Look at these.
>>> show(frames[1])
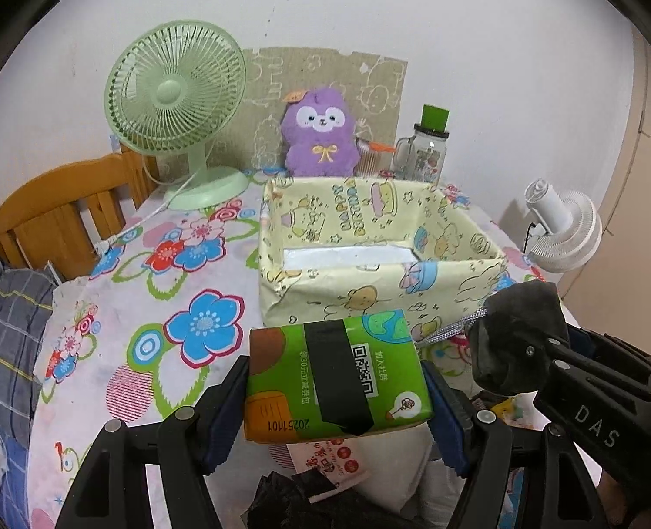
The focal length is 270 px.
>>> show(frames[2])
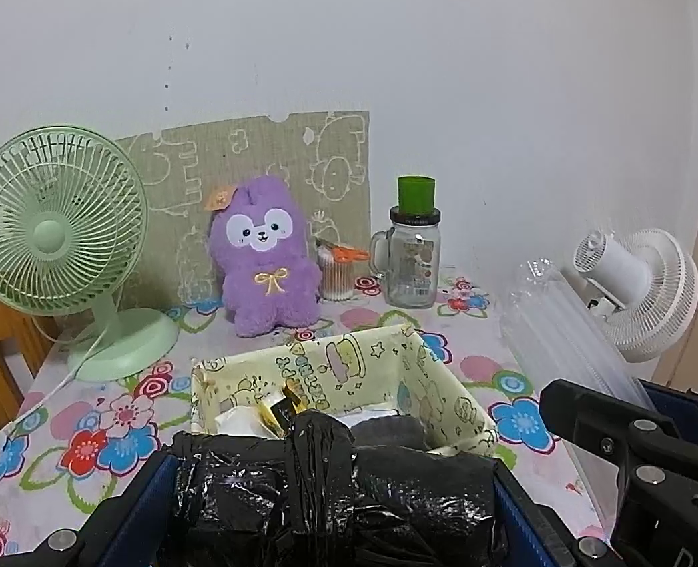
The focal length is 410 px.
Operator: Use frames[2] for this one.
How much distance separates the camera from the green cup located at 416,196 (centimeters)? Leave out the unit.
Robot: 54.6
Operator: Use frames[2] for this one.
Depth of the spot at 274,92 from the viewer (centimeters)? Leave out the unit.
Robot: 55.9
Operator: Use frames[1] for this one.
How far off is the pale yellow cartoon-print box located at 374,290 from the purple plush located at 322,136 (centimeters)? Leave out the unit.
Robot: 37.7
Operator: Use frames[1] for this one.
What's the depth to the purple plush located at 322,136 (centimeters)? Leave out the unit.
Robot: 44.5
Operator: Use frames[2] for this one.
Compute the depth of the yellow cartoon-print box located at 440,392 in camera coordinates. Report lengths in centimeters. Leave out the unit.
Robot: 30.6
